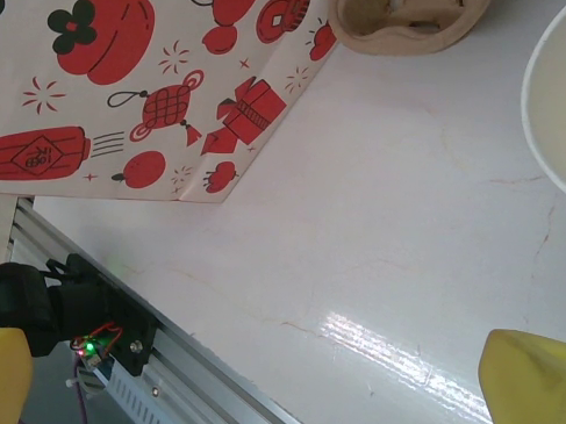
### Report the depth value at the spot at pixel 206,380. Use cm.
43 cm.

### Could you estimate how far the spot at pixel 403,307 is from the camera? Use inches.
13 in.

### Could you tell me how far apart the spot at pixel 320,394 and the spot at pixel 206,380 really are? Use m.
0.13 m.

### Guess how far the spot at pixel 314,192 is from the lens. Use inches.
14 in.

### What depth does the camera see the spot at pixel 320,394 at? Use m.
0.36 m.

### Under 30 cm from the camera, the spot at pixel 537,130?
Yes.

